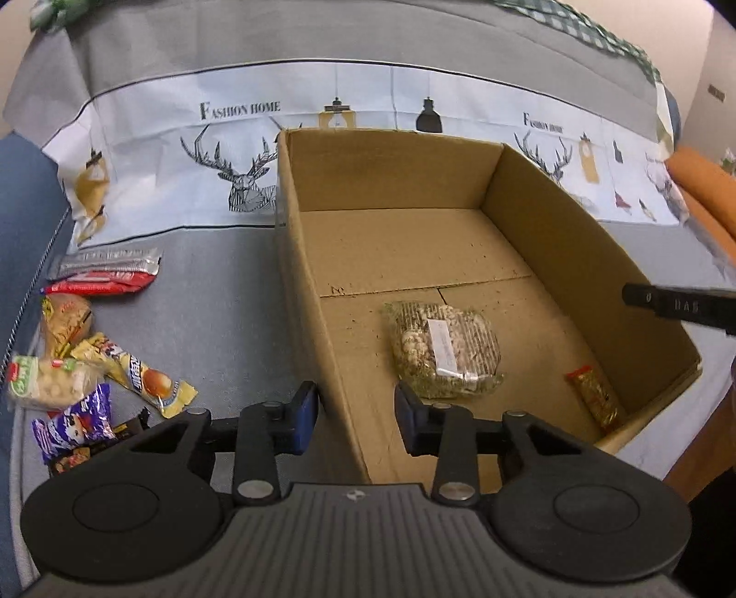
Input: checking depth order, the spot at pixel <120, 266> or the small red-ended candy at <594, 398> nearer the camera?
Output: the small red-ended candy at <594, 398>
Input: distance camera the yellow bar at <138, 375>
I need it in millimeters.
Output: 227 mm
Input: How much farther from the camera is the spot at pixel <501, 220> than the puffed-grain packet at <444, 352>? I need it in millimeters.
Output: 165 mm
